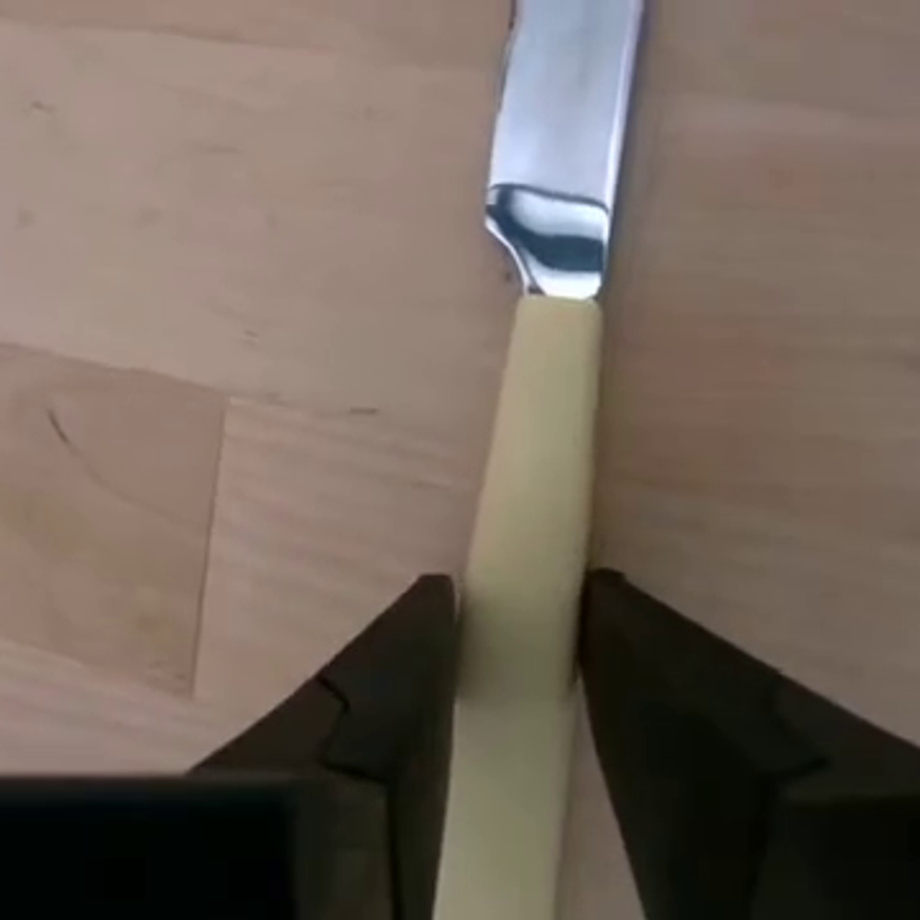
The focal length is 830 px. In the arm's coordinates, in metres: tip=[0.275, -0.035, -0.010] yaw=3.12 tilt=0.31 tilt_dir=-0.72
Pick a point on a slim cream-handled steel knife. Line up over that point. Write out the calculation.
Slim cream-handled steel knife: at (571, 52)
Going straight down, the gripper lands at: (515, 605)
Gap right in the picture: about 0.006 m
Gap up in the picture: about 0.067 m
Picture right, in the arm's axes = (cos(yaw), sin(yaw)) = (cos(3.12), sin(3.12)) = (-1.000, 0.022)
Picture up, in the arm's axes = (-sin(yaw), cos(yaw)) = (-0.022, -1.000)
Move = gap right * picture right + gap up * picture up = 0.006 * (-1.000, 0.022) + 0.067 * (-0.022, -1.000) = (-0.007, -0.067) m
Target = tip + move = (0.275, -0.035) + (-0.007, -0.067) = (0.268, -0.102) m
Distance to move = sqrt((-0.007)^2 + (-0.067)^2) = 0.067 m
Already lined up (within 0.02 m)? 0.067 >= 0.02, so no
